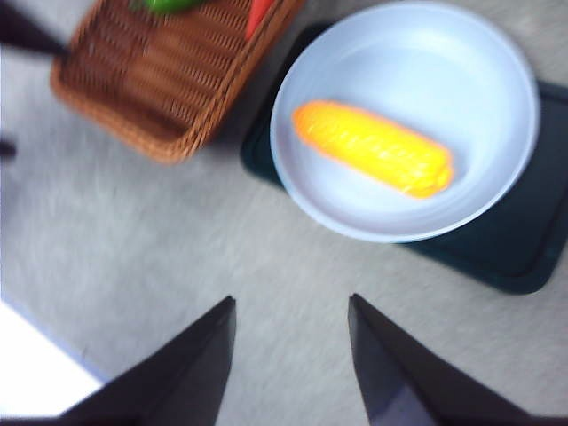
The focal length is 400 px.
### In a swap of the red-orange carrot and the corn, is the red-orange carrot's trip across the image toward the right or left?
right

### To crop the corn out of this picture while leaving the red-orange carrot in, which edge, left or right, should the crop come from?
right

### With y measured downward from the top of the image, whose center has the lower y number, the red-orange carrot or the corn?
the red-orange carrot

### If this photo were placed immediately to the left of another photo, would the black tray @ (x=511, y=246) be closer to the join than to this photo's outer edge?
yes

